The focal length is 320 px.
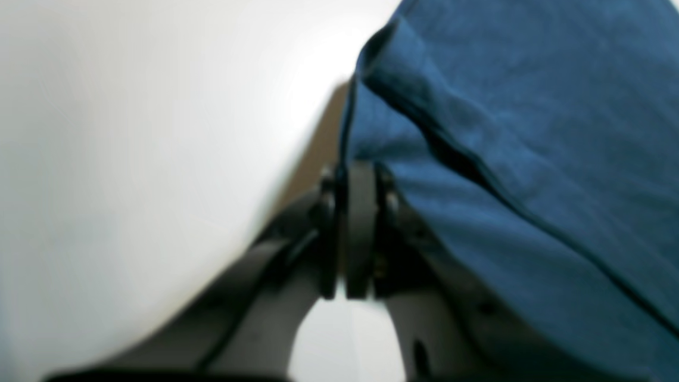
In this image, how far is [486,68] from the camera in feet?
0.667

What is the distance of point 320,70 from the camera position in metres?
0.177

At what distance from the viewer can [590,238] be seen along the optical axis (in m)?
0.200

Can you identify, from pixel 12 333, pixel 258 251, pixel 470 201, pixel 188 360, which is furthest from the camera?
pixel 470 201

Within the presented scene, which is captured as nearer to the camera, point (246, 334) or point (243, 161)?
point (246, 334)

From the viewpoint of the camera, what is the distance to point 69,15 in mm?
148

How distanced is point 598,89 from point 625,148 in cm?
4.7

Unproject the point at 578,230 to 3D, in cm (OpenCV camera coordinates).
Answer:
(15.1, 2.5, 19.8)

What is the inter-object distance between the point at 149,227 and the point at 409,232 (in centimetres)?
12.0

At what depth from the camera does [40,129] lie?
139 mm

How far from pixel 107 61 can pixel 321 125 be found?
0.100 m

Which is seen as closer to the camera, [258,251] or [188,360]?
[188,360]

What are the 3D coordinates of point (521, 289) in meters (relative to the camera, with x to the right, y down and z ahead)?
(0.108, 0.059, 0.187)

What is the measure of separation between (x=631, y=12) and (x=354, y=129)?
252 millimetres

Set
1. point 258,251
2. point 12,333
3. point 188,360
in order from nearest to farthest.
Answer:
point 188,360 → point 258,251 → point 12,333

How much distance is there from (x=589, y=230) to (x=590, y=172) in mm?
43

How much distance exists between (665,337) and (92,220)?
344 millimetres

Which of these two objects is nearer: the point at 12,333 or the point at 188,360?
the point at 188,360

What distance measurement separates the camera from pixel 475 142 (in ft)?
0.601

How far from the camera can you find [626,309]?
0.661ft

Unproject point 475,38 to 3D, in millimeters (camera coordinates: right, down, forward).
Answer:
(85, -94, 201)

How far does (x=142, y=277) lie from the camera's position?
0.143 meters

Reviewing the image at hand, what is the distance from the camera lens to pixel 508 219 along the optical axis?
0.607 feet
